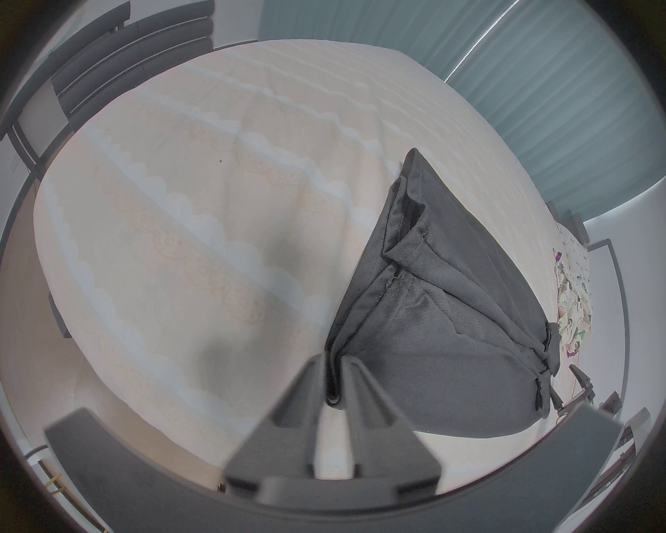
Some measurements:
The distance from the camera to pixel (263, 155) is 11.6 cm.
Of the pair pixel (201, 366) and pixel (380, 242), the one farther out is pixel (380, 242).
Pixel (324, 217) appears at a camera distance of 11.8 cm.
